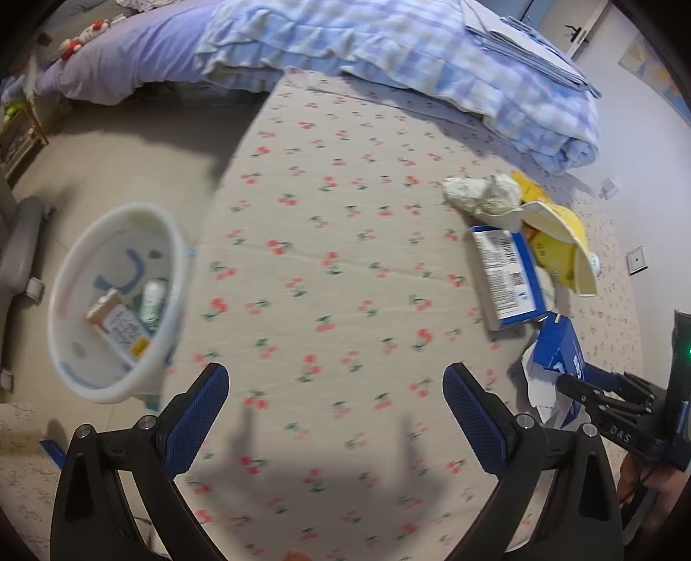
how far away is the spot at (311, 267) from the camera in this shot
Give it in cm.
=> Looks like 19.2 cm.
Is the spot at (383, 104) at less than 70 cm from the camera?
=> yes
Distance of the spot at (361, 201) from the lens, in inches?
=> It's 8.7 in away.
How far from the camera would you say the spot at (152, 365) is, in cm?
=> About 14.1 cm from the camera.
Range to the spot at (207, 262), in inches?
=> I'd estimate 7.0 in.
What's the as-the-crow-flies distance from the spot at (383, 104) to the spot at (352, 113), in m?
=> Estimated: 0.058 m.
